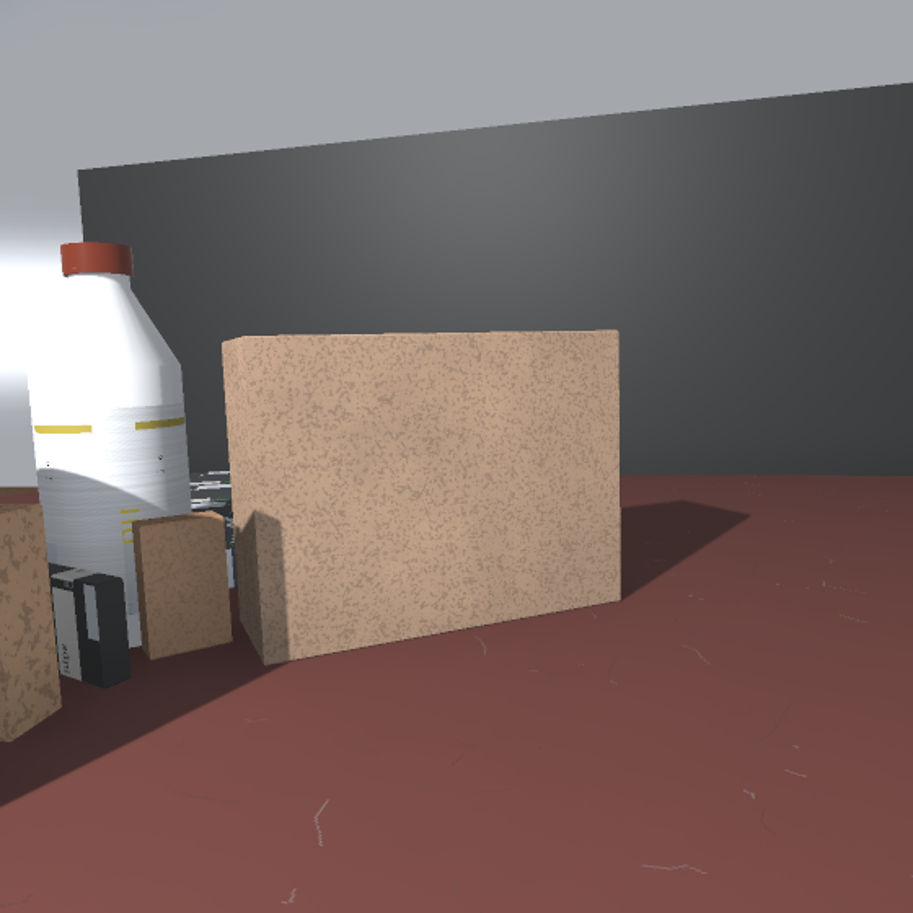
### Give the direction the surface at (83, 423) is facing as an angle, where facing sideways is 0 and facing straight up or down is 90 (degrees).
Roughly 0°

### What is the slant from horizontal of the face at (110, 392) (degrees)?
Roughly 90°

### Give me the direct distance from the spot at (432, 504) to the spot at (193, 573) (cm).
Roughly 11 cm

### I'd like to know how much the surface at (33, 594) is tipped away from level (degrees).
Roughly 90°

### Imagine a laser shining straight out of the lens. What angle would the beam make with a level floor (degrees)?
Roughly 7°

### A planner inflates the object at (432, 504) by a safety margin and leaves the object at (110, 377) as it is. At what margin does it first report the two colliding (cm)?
Roughly 2 cm

